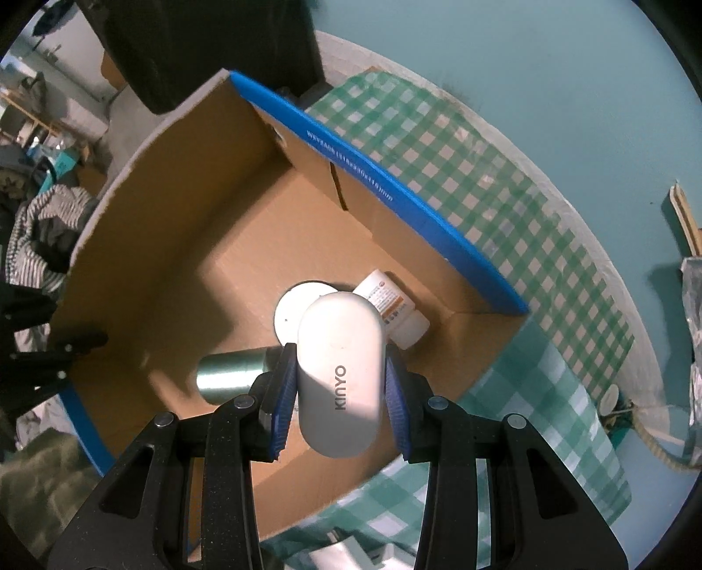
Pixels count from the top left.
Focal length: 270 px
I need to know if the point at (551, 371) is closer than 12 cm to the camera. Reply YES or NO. NO
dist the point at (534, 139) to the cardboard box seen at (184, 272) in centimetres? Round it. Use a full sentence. Between the point at (534, 139) and the cardboard box seen at (184, 272), the distance is 69 cm.
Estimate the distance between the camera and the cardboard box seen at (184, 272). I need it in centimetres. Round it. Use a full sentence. Along the camera's viewing axis, the cardboard box seen at (184, 272) is 24 cm out.
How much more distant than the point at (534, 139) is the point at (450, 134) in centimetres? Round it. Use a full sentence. The depth gap between the point at (534, 139) and the farther point at (450, 134) is 14 cm.
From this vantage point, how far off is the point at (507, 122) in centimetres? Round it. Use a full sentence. Measured from the camera, the point at (507, 122) is 46 cm away.
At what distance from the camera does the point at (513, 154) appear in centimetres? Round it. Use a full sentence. The point at (513, 154) sits 51 cm from the camera.
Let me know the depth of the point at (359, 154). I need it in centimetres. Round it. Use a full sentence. The camera sees the point at (359, 154) at a depth of 11 cm.
